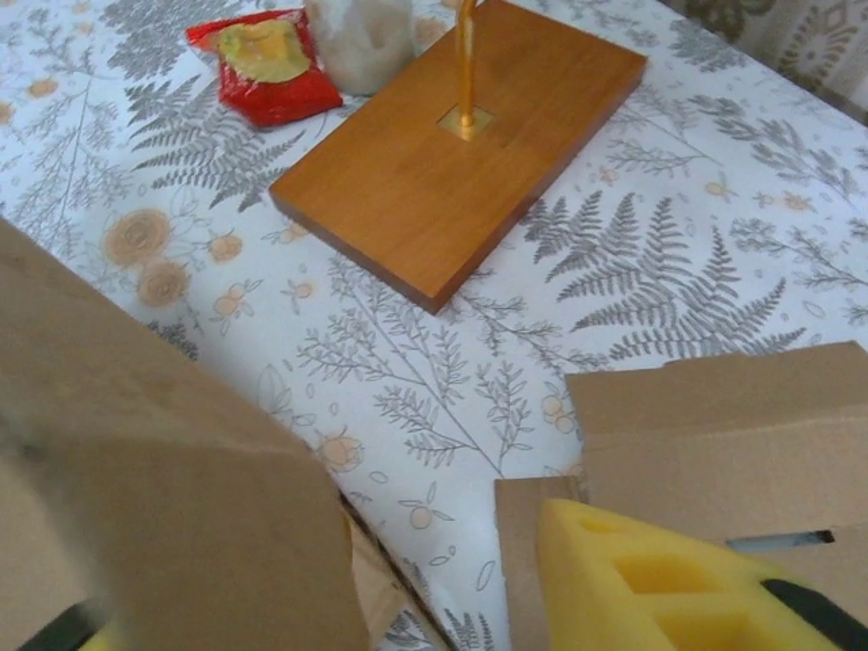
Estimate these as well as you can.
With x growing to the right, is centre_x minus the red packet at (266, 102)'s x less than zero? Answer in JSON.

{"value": "no"}

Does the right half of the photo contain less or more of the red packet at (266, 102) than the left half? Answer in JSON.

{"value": "less"}

